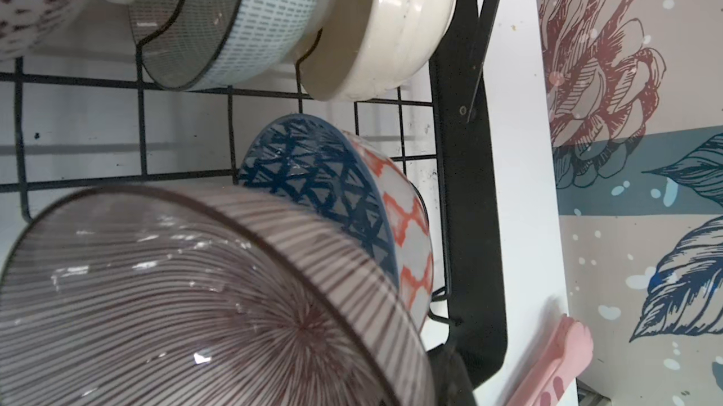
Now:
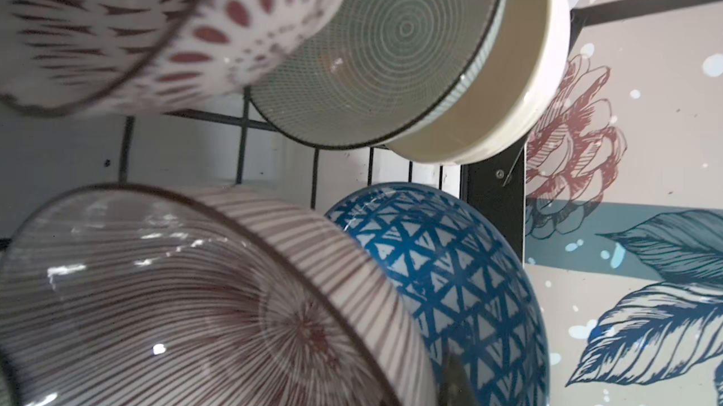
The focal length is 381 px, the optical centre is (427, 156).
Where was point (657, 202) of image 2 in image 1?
[710, 123]
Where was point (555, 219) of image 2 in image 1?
[596, 163]
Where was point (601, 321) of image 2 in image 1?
[660, 268]
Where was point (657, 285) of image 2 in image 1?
[721, 219]
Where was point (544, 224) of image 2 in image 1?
[585, 171]
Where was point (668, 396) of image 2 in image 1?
out of view
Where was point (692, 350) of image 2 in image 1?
out of view
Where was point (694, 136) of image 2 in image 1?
out of view
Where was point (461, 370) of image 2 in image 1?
on the gripper
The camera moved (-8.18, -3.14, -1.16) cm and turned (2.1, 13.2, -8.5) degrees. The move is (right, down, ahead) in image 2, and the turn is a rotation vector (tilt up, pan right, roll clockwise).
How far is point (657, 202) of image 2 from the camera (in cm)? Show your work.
Match in image 1: (710, 123)
Lens distortion: small
With the camera's turn undone = (710, 123) rotated by (-2.1, -13.2, 8.5) degrees = (593, 171)
Shift in x = 593 - 657 = -64 px
Pixels from centre = 593 - 427 = 166 px
Depth = (focal length * move right - pixels from centre * move ahead) / shift = (381 * (-8.18) - 166 * (-1.16)) / (-64) = (-3116.58 - (-192.56)) / (-64) = -2924.02 / (-64) = 45.7 cm
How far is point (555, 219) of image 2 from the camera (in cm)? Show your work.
Match in image 1: (596, 163)
Lens distortion: small
With the camera's turn undone = (596, 163) rotated by (-2.1, -13.2, 8.5) degrees = (496, 193)
Shift in x = 496 - 555 = -59 px
Pixels from centre = 496 - 427 = 69 px
Depth = (focal length * move right - pixels from centre * move ahead) / shift = (381 * (-8.18) - 69 * (-1.16)) / (-59) = (-3116.58 - (-80.04)) / (-59) = -3036.54 / (-59) = 51.5 cm
